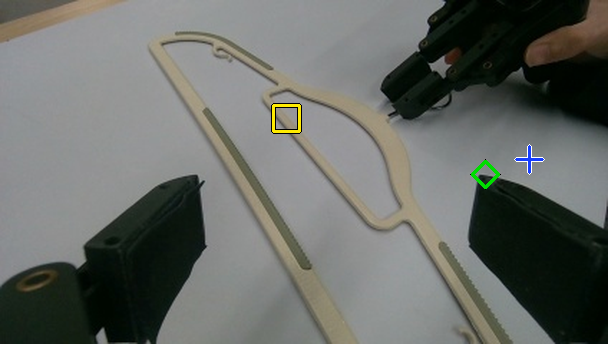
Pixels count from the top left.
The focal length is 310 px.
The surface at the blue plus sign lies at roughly 22.4 centimetres from the camera.
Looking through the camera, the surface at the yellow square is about 24.2 centimetres away.
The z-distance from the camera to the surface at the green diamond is 21.4 centimetres.
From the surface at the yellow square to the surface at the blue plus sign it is 18.2 centimetres.
